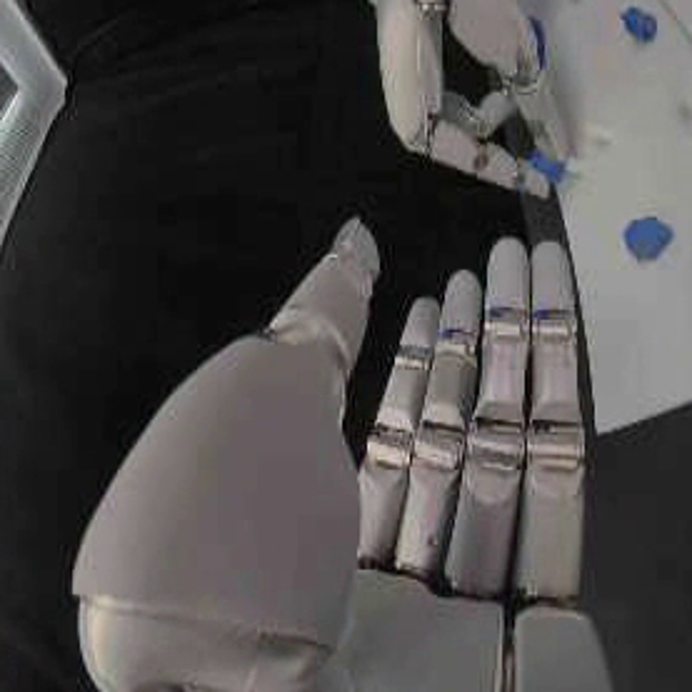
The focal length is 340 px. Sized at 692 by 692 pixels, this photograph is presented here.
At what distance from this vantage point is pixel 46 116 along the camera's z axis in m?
0.94

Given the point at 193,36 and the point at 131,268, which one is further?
the point at 193,36

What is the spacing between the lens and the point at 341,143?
0.79 metres

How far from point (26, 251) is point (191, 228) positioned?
0.68 metres

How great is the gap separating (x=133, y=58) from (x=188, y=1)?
30.7 cm

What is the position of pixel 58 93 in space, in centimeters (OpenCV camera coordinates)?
(-119.7, -89.2, 98.1)

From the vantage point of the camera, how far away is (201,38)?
1027 millimetres

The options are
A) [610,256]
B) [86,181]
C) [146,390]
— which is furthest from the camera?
[86,181]

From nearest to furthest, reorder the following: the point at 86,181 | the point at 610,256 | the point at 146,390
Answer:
the point at 610,256 → the point at 146,390 → the point at 86,181

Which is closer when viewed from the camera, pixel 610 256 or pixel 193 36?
pixel 610 256

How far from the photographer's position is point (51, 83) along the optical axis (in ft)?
3.05

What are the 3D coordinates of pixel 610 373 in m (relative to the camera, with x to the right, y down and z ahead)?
(0.173, 0.012, 0.185)

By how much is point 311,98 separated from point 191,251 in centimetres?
46.9

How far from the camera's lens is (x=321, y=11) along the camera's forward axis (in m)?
0.98

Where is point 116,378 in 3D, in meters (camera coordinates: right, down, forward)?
(-0.538, 0.056, 0.686)

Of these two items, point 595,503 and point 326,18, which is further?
point 326,18

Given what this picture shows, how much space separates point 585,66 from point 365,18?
1.05 metres

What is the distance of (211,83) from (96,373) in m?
0.80

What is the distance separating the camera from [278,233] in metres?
0.74

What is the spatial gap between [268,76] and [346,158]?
0.41 metres

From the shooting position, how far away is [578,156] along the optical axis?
207 mm

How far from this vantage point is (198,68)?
975 mm

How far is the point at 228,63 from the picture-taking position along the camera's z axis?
0.96 metres
